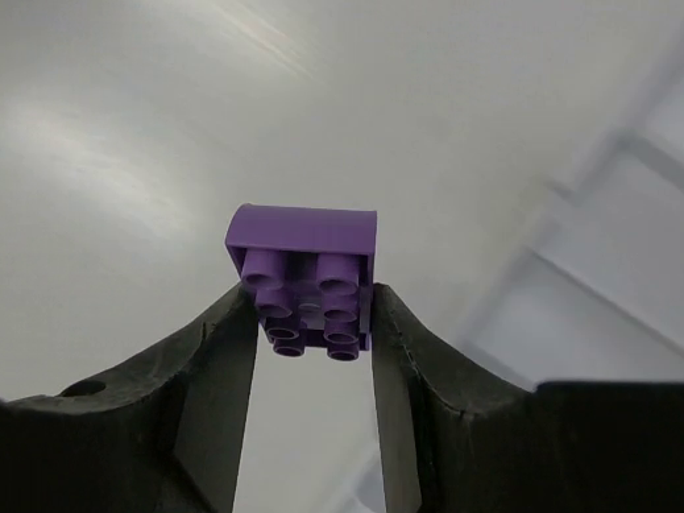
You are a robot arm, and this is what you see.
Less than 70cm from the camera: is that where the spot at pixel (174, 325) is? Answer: Yes.
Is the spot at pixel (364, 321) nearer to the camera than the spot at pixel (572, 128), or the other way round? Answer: Should be the spot at pixel (364, 321).
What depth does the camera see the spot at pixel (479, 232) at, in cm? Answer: Maybe 32.2cm.
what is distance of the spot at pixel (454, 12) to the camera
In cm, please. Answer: 30.0cm or so.
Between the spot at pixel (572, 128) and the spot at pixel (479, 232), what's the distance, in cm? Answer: Close to 8.3cm.
